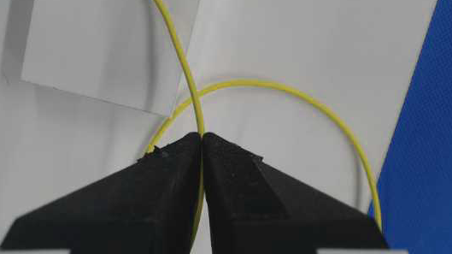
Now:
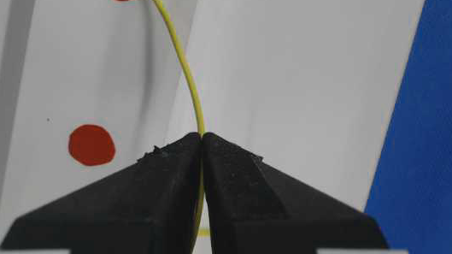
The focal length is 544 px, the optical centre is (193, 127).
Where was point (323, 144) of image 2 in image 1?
out of view
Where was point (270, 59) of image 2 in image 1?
out of view
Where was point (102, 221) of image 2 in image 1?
on the gripper
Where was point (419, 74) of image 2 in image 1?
out of view
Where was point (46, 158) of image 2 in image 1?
out of view
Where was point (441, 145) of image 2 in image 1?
out of view
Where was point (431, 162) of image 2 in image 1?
out of view
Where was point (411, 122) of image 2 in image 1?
out of view
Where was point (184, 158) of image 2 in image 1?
on the gripper
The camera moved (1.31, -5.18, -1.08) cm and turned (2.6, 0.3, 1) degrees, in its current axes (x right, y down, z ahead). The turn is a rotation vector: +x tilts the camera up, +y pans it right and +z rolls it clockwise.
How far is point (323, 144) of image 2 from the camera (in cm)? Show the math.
Same point in image 1: out of view, so can't triangulate
Estimated depth ≈ 22.3 cm
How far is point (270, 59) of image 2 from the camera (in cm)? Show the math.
Same point in image 1: out of view, so can't triangulate
Estimated depth ≈ 21.4 cm
